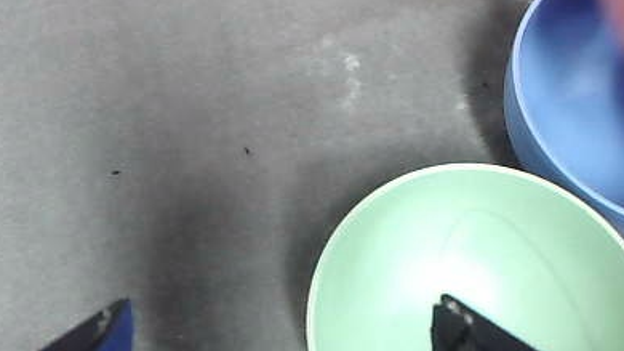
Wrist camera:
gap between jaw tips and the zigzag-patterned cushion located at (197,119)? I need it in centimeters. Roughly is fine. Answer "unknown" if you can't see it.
unknown
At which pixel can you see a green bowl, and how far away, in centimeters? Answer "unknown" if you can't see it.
(466,284), 37 cm
